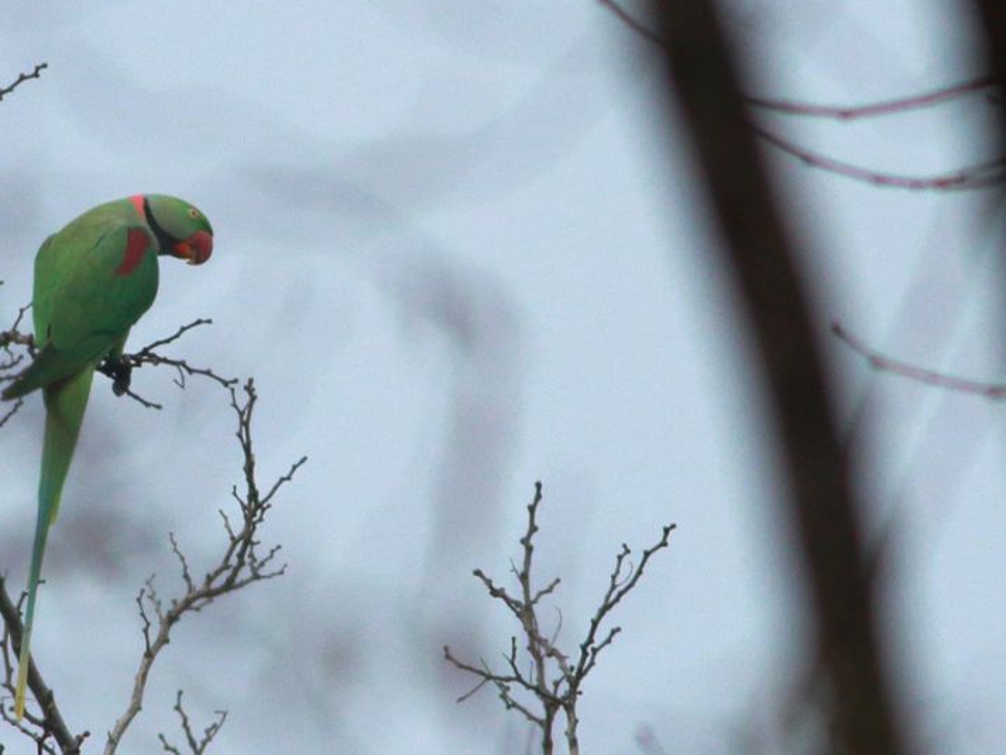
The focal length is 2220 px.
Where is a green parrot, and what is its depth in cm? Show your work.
Position in the image: (92, 332)
Endpoints: (17, 709), (141, 194)
Apparent size = sqrt((141 - 17)^2 + (709 - 194)^2) = 530 px
Actual size: about 46.0 cm
Depth = focal length * actual size / apparent size = 2220 * 46.0 / 530 = 192.7 cm
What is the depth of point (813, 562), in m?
0.89
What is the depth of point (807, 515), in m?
0.89
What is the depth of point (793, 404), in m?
0.89
